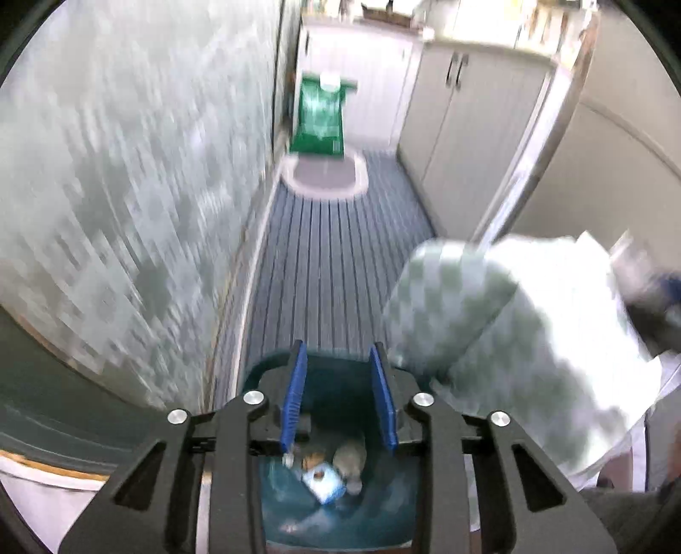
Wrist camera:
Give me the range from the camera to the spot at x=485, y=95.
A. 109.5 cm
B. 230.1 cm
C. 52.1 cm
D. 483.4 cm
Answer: C
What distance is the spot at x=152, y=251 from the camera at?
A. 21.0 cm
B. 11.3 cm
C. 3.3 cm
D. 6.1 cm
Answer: A
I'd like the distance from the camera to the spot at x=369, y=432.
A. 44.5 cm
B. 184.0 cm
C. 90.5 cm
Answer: A
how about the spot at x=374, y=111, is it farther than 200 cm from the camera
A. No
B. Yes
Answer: A
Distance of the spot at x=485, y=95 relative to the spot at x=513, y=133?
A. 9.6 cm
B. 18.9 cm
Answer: B
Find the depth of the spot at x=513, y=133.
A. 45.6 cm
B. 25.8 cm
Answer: A
